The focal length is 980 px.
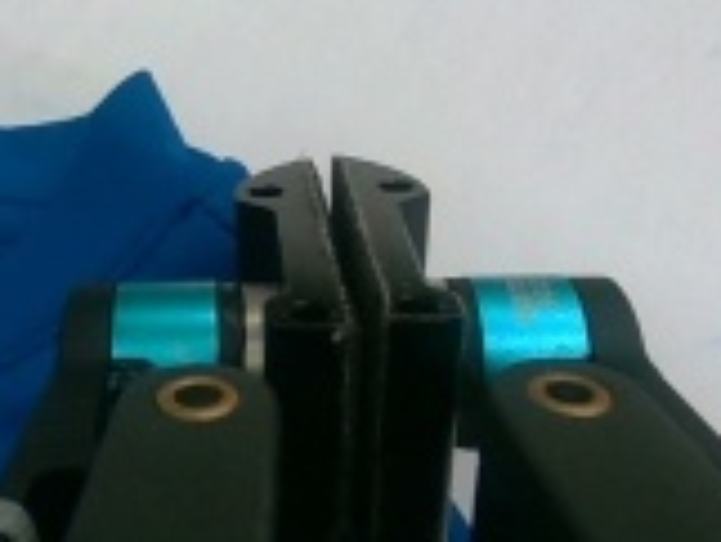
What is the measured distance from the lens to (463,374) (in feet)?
0.290

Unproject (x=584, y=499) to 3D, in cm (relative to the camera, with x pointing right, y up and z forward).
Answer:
(1.4, -1.5, 6.5)

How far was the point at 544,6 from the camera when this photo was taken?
0.591 ft

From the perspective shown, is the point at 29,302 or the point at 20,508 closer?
the point at 20,508

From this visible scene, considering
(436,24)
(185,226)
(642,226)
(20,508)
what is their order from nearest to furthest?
(20,508), (185,226), (642,226), (436,24)

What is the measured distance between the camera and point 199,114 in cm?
16.8

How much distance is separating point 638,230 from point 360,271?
73mm

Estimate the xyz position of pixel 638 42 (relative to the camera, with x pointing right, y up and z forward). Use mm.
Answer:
(47, 40, 175)

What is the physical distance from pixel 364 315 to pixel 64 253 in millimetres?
61

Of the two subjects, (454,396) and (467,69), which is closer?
(454,396)

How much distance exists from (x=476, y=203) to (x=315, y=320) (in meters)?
0.075

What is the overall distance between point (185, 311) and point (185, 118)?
86mm

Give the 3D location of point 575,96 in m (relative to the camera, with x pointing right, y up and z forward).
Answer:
(0.035, 0.029, 0.169)

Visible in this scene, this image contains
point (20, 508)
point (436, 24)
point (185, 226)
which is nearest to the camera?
point (20, 508)

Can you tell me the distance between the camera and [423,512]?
3.54 inches

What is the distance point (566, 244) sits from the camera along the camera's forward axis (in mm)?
153

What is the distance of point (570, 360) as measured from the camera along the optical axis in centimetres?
8.1

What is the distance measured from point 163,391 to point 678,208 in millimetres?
106

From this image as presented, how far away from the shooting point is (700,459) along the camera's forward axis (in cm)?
7.0

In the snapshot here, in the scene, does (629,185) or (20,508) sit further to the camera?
(629,185)

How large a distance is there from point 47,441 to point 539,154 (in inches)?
4.22

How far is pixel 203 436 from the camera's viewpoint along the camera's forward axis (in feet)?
0.224

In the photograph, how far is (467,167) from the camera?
0.161m
